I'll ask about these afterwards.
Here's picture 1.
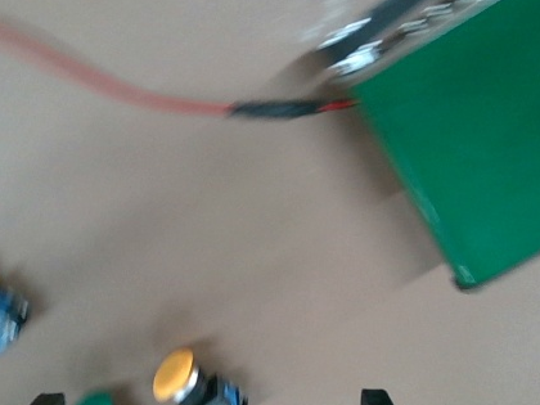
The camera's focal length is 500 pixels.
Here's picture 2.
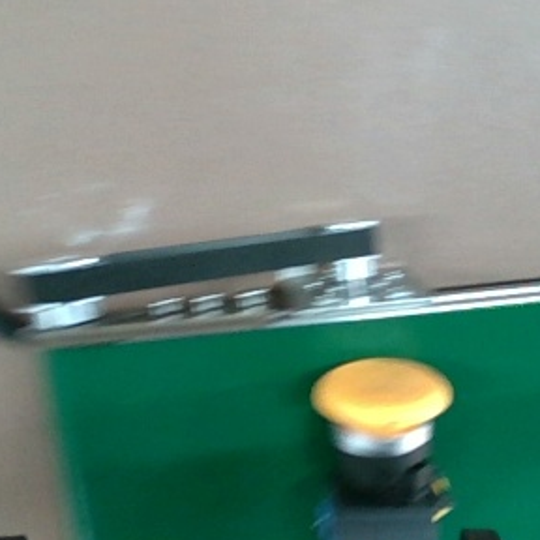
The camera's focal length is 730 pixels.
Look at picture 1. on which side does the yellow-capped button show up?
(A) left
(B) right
(A)
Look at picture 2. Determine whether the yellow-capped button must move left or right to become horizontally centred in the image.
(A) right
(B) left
(B)
